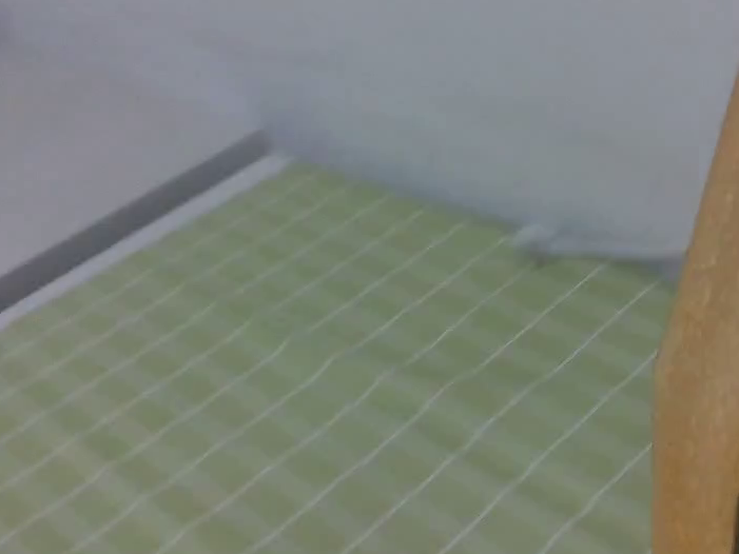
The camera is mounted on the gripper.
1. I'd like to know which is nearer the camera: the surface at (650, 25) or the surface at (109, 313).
the surface at (650, 25)
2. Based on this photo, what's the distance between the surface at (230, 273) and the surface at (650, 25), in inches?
16.2 inches
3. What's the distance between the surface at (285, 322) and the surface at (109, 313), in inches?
6.7 inches
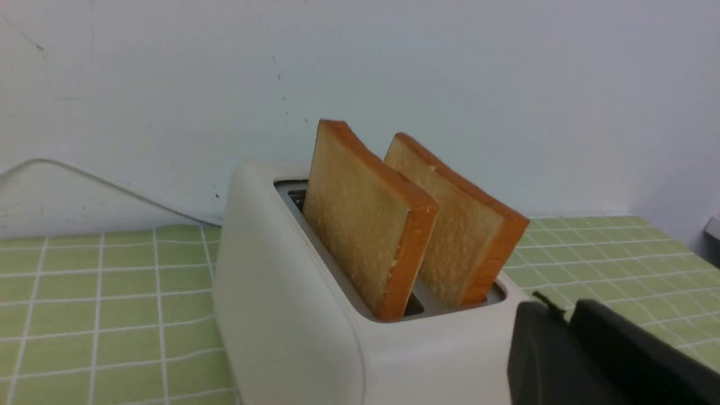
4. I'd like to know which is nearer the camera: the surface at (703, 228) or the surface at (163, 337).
the surface at (163, 337)
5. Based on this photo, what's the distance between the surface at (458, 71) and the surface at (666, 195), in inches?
21.9 inches
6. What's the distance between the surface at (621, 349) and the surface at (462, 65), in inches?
22.6 inches
